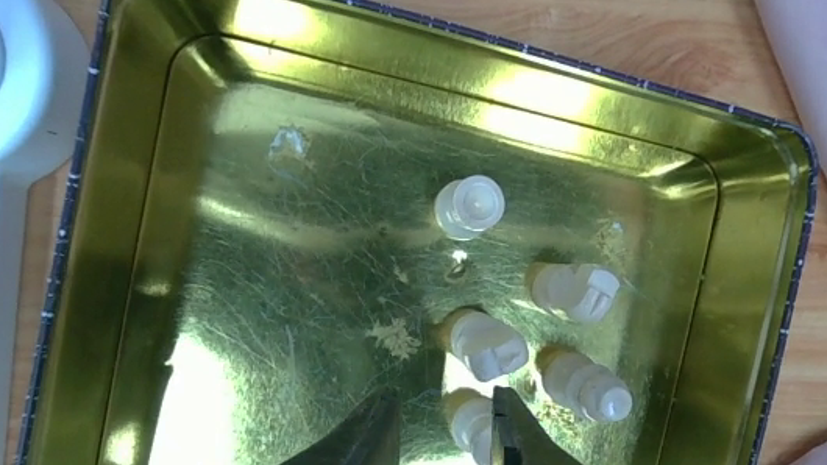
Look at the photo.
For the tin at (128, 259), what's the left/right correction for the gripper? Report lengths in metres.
left 0.087
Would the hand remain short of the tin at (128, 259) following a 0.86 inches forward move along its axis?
Yes.
